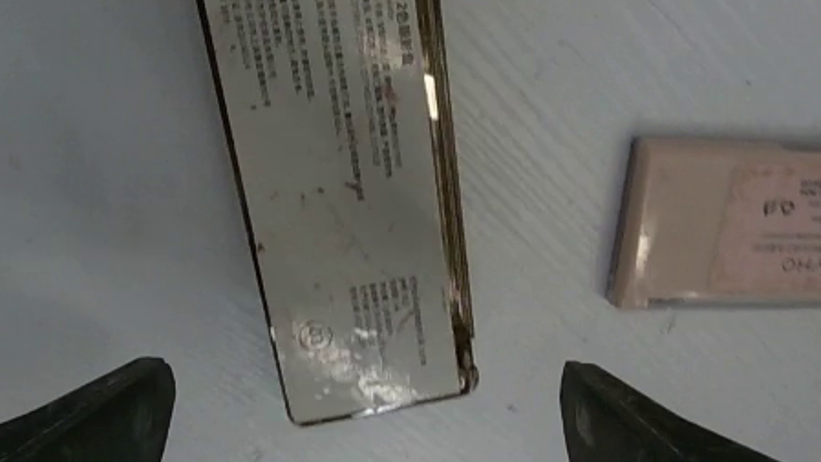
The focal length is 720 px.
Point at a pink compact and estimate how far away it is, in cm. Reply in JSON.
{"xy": [796, 223], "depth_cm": 19.1}
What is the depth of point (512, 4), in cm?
17.0
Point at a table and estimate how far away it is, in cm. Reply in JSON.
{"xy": [39, 72], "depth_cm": 16.0}
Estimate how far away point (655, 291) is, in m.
0.194
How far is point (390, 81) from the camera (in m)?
0.161
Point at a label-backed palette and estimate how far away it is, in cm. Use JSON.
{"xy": [339, 147], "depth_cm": 16.5}
